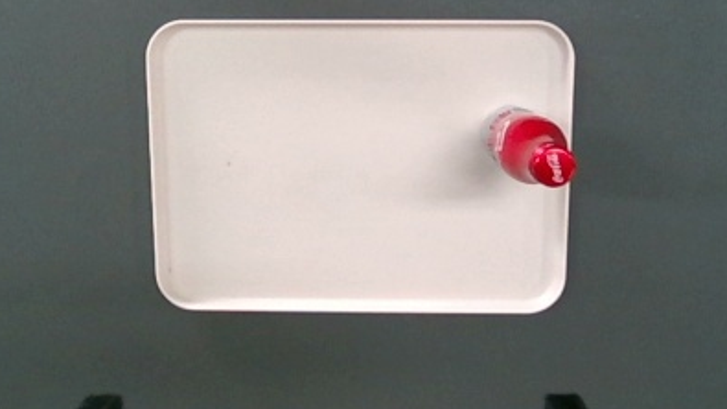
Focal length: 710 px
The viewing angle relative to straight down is 11 deg.
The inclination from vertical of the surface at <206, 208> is 90 deg.
